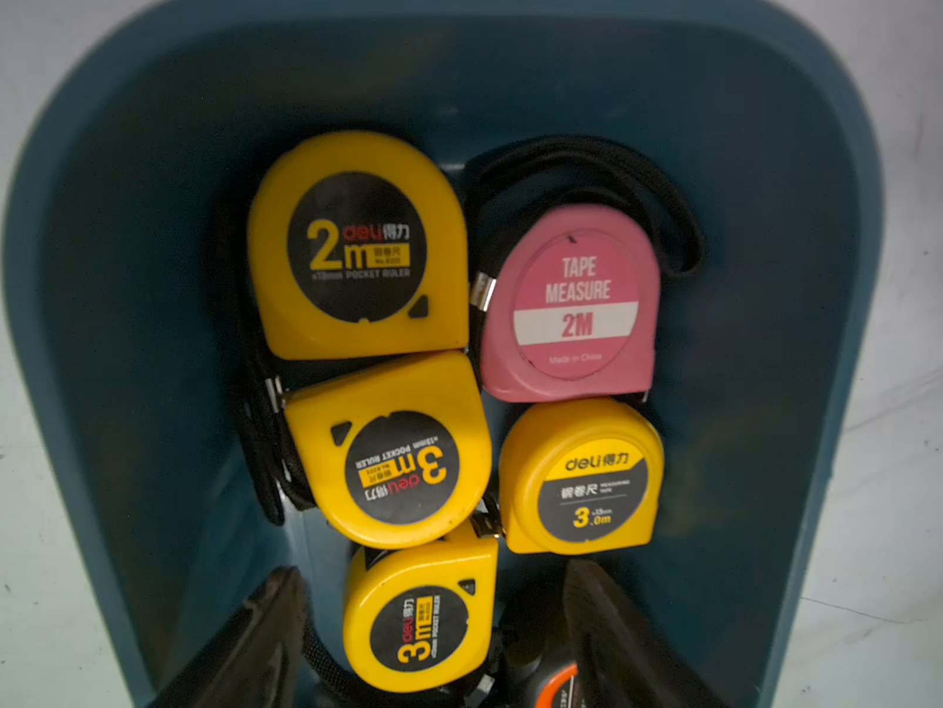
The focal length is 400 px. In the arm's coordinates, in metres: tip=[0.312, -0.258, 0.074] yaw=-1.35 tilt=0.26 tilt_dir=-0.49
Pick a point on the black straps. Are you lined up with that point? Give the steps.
Black straps: at (260, 453)
Spot straight below the gripper: (402, 505)
Error right in the image: about -0.041 m
Error up in the image: about 0.016 m
Image right, in the arm's axes = (cos(yaw), sin(yaw)) = (cos(-1.35), sin(-1.35)) = (0.219, -0.976)
Image up, in the arm's axes = (-sin(yaw), cos(yaw)) = (0.976, 0.219)
Move = error right * image right + error up * image up = -0.041 * (0.219, -0.976) + 0.016 * (0.976, 0.219) = (0.007, 0.044) m
Target = tip + move = (0.312, -0.258) + (0.007, 0.044) = (0.319, -0.214) m
Distance to move = sqrt(0.007^2 + 0.044^2) = 0.045 m
Lined up (within 0.02 m)? 0.045 >= 0.02, so no
